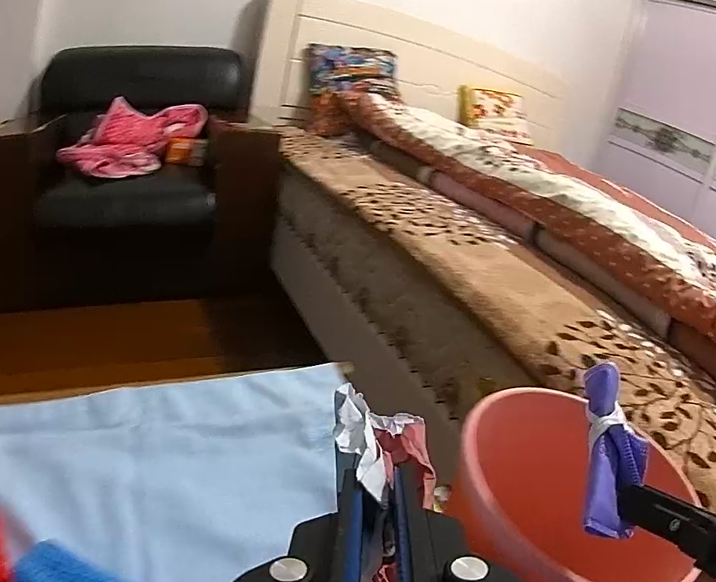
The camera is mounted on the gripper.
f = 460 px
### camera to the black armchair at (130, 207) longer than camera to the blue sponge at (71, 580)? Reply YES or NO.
YES

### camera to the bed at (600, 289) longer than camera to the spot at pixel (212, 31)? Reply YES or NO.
NO

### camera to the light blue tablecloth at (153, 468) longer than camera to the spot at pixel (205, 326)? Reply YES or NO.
NO

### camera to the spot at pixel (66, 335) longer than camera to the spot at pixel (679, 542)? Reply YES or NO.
YES

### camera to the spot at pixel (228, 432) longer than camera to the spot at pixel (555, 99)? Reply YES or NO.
NO

